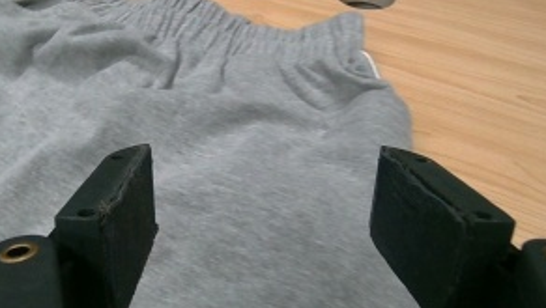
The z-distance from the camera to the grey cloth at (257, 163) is 20.1 centimeters.
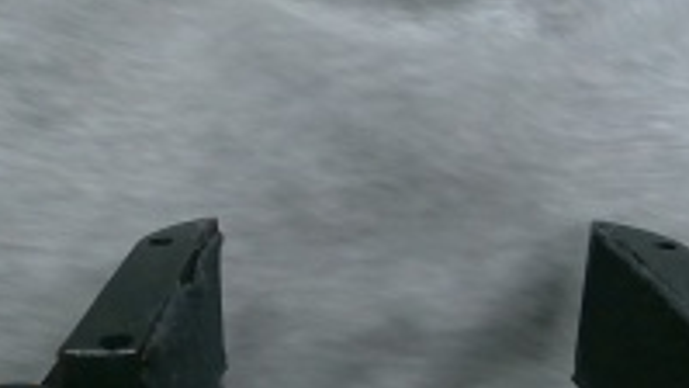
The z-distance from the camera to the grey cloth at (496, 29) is 14.7 centimeters.
